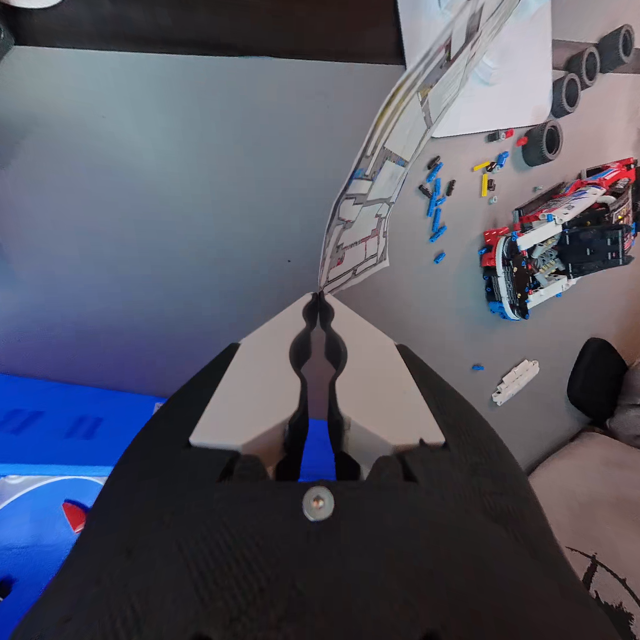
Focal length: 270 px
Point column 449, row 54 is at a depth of 12.3 centimetres.
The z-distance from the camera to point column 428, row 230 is 28.1 centimetres.
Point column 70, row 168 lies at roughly 15.7 centimetres from the camera.
